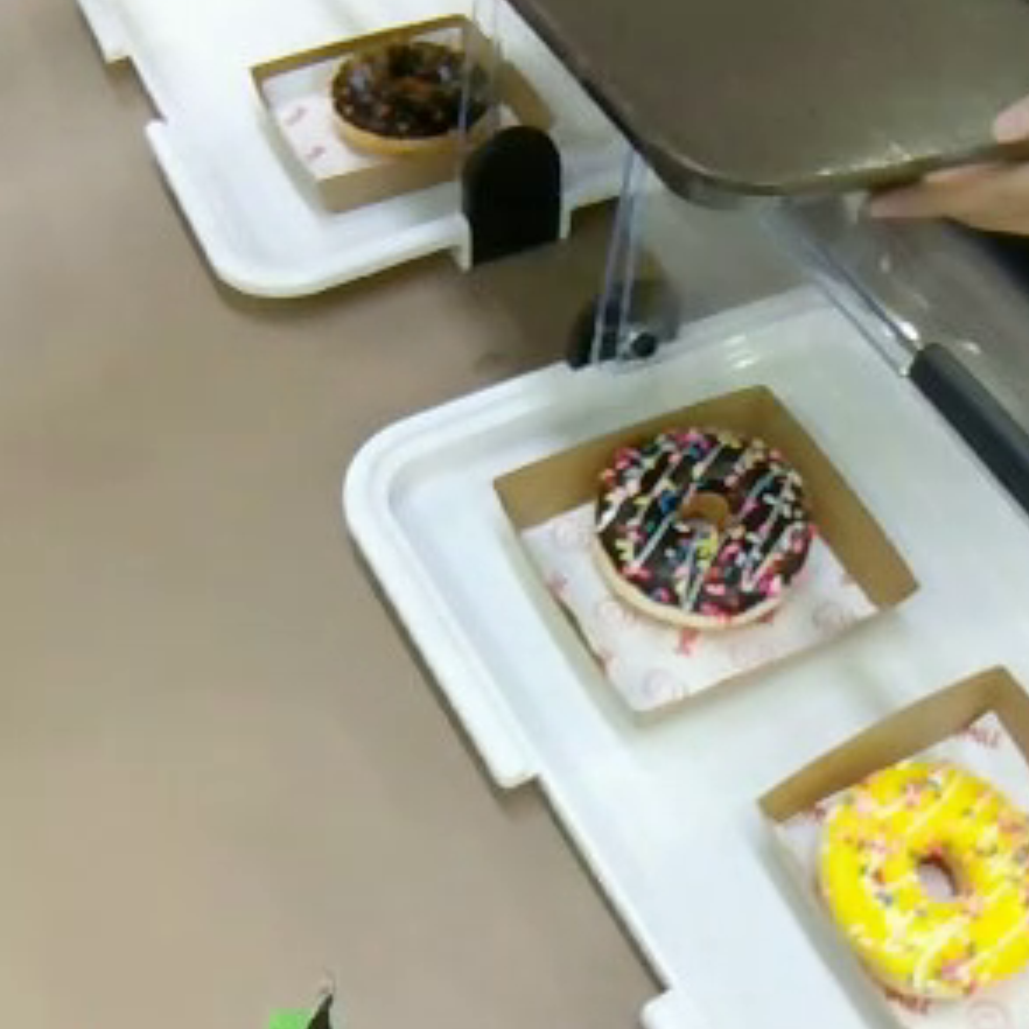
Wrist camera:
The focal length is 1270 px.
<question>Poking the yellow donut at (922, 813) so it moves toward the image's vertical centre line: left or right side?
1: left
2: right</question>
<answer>2</answer>
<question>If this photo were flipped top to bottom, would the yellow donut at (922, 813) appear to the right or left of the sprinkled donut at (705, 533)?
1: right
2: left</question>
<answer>1</answer>
